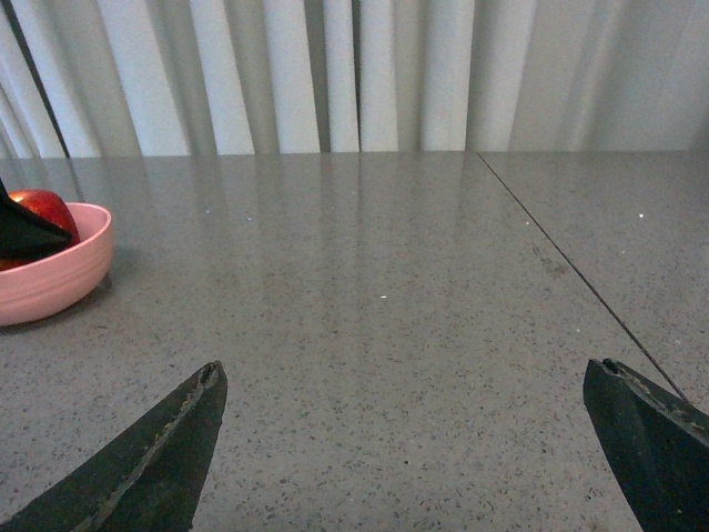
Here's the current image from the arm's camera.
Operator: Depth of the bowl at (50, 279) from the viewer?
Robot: 29.5 cm
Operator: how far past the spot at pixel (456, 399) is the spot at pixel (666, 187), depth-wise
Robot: 30.9 cm
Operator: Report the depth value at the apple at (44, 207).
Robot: 33.6 cm
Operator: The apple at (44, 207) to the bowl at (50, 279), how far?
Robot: 7.6 cm
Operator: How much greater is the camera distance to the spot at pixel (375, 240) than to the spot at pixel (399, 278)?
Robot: 6.4 cm
